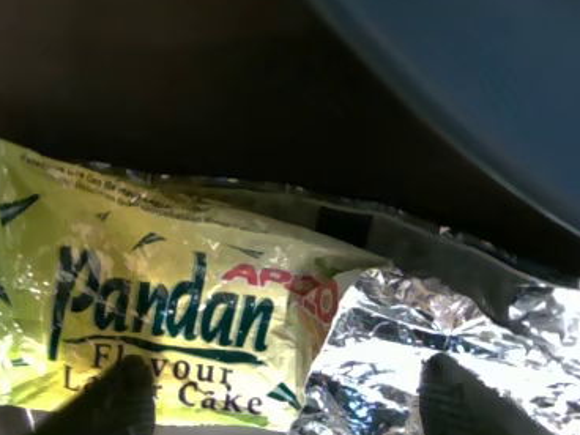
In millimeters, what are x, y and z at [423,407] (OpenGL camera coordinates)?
(25, -36, -97)

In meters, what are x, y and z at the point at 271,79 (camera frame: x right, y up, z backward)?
(-0.003, 0.023, -0.086)

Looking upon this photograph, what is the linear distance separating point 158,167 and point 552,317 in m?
0.07

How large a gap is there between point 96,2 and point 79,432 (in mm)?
64

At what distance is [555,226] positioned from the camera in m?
0.10

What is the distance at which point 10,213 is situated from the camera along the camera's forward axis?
0.08 meters

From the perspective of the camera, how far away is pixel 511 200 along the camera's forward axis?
96 millimetres

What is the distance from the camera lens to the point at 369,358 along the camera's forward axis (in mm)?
87

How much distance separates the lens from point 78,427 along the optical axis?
66mm

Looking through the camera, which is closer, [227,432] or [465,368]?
[465,368]

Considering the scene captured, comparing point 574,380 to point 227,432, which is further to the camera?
point 227,432

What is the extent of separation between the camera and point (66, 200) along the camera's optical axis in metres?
0.08

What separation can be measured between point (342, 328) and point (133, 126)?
0.05m

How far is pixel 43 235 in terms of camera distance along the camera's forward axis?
0.280 ft

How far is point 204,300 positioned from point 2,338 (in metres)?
0.04

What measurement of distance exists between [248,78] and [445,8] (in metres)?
0.03

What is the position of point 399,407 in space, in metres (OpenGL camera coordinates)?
(0.019, -0.034, -0.092)

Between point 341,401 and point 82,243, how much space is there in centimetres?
5.2

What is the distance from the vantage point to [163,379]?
90 mm

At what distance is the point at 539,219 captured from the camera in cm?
9.8

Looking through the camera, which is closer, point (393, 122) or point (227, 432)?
point (393, 122)
